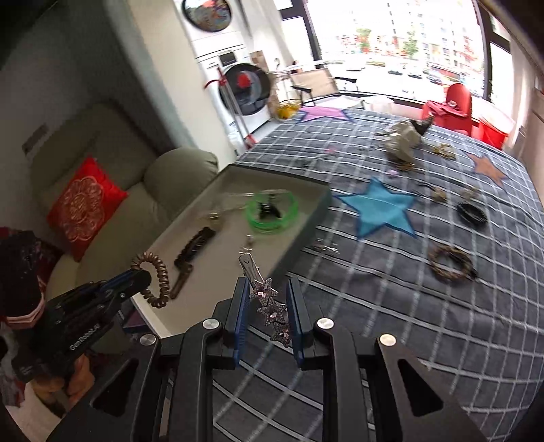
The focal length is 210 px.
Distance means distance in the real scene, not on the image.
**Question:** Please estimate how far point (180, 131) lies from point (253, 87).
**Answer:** About 106 cm.

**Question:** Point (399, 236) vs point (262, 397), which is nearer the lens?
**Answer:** Point (262, 397).

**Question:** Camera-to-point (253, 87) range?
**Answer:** About 152 cm.

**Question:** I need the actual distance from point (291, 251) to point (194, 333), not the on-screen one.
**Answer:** About 17 cm.

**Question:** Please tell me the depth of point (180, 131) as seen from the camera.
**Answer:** About 87 cm.

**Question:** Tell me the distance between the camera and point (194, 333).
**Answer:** About 7 cm.

